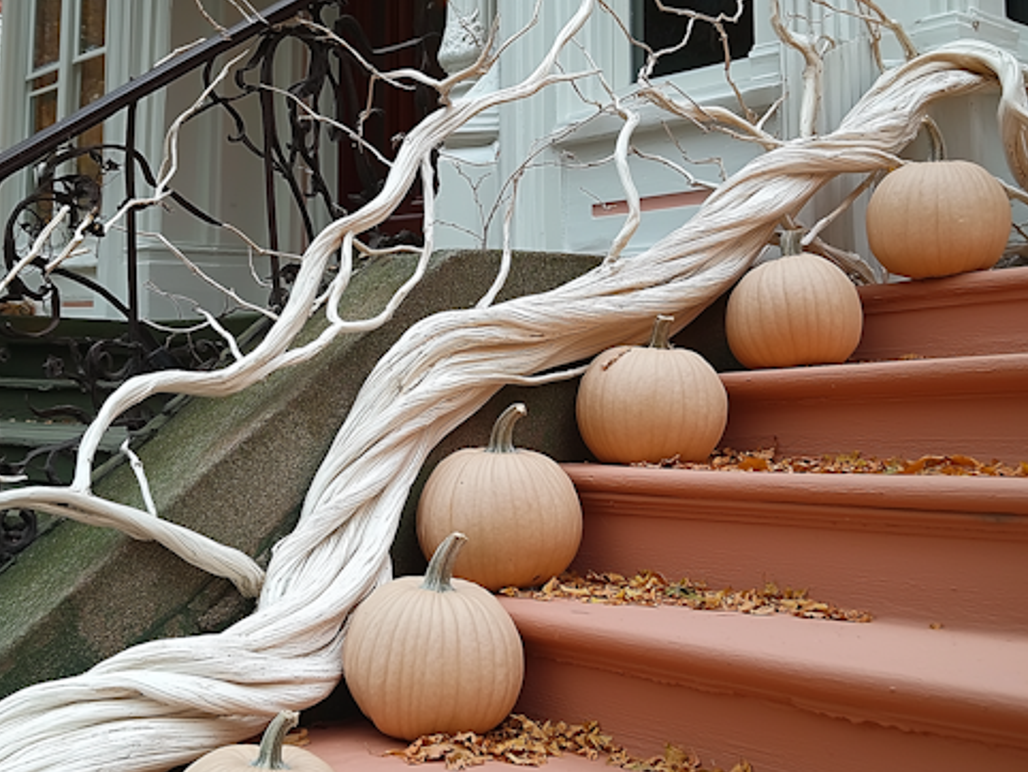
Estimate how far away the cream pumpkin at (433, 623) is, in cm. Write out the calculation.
Opposite edges: (393, 580), (480, 732)
Real span ~ 27.9 cm
Apparent span = sqrt((480 - 393)**2 + (732 - 580)**2) = 175 px
Focal length ~ 1230 px
Distance from the camera = focal length * real span / apparent span = 1230 * 27.9 / 175 = 196.1 cm
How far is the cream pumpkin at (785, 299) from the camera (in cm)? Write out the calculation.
Opposite edges: (796, 230), (795, 366)
Real span ~ 29.2 cm
Apparent span = sqrt((796 - 795)**2 + (366 - 230)**2) = 136 px
Distance from the camera = focal length * real span / apparent span = 1230 * 29.2 / 136 = 264.1 cm
